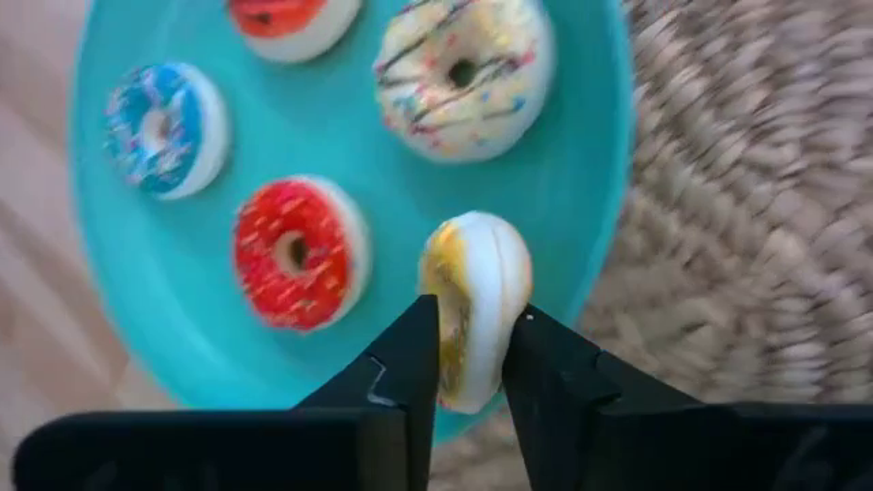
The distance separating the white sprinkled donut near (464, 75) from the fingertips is 6.4 centimetres.
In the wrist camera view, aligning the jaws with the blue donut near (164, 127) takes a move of 10.8 centimetres to the left and 3.9 centimetres up.
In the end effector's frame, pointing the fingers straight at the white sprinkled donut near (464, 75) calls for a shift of 0.2 centimetres to the left and 5.6 centimetres up.
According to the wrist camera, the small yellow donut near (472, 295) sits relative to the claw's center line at 1.3 centimetres up.
